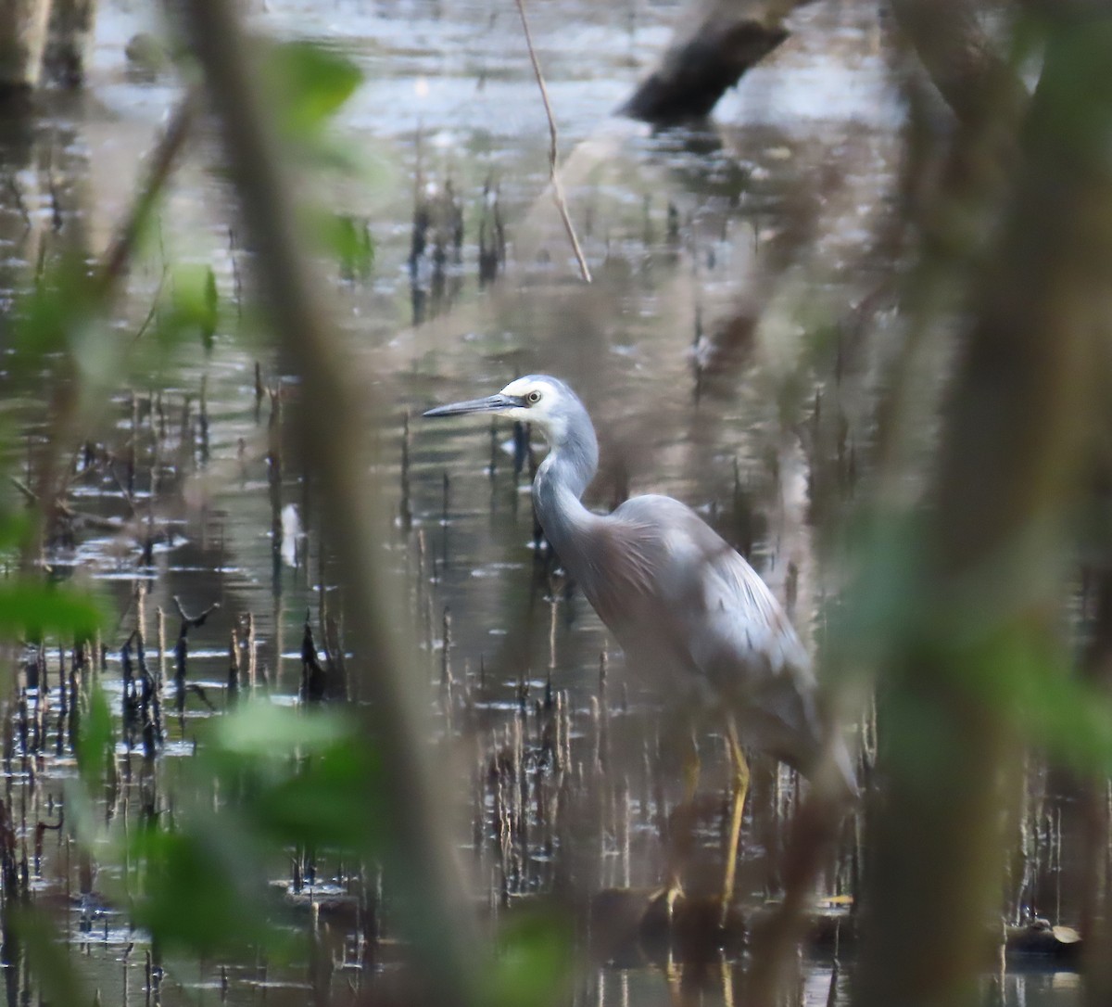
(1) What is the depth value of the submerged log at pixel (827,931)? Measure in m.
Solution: 2.79 m
